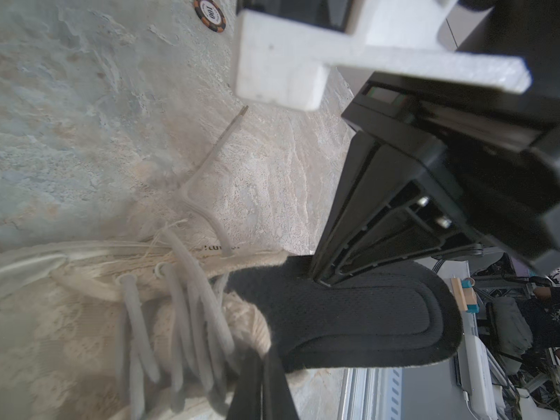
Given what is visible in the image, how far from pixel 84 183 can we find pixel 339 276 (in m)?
0.170

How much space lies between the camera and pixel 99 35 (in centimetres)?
17.5

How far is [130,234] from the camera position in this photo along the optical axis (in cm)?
15.2

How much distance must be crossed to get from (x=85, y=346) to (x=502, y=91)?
206 millimetres

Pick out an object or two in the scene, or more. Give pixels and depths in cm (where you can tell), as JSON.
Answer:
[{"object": "poker chip", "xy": [210, 14], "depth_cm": 27.0}, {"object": "black insole", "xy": [354, 327]}]

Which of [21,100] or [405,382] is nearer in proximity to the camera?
[21,100]

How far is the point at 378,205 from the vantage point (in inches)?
4.27

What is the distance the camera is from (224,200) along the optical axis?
21.5cm

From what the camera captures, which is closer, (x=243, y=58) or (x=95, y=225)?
(x=243, y=58)

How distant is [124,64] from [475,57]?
0.222 meters

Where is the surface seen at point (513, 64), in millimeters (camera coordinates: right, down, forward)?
(68, -40, 76)

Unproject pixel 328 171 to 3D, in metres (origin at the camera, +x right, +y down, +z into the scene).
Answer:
(0.071, -0.053, 0.365)

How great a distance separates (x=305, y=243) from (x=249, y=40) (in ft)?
0.758

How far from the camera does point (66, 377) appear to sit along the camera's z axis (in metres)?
0.109

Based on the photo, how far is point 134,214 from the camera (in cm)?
15.7

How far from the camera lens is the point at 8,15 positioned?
0.138m

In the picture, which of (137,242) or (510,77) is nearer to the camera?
(510,77)

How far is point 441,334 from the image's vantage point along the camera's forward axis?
14.6 centimetres
